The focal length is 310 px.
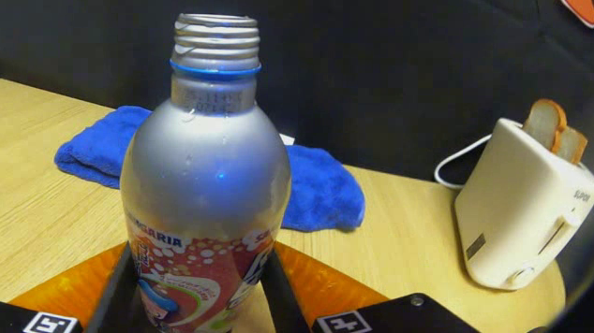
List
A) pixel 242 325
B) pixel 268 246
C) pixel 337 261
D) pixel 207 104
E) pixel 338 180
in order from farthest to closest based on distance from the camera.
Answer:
pixel 338 180 → pixel 337 261 → pixel 242 325 → pixel 268 246 → pixel 207 104

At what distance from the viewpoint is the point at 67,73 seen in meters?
0.362

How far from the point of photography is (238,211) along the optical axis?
8.8 centimetres

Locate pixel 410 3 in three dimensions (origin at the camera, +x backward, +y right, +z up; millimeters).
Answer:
(-292, 153, 200)

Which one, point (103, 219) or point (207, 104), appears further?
point (103, 219)

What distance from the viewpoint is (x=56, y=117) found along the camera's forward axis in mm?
328

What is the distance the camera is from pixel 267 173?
9.4 cm

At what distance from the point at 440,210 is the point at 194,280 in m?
0.390

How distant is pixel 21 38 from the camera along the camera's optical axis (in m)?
0.315

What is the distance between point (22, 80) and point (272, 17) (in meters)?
0.504

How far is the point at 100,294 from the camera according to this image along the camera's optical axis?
0.295 feet

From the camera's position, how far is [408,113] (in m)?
0.389

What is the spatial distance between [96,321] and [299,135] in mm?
366

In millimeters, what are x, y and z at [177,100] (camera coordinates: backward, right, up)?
(-84, -36, 23)

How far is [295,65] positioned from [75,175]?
0.289 meters

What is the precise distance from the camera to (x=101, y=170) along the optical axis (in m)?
0.235

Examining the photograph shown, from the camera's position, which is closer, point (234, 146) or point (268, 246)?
point (234, 146)

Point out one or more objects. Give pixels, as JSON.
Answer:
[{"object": "white toaster", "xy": [523, 209]}, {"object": "water bottle", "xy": [204, 195]}]
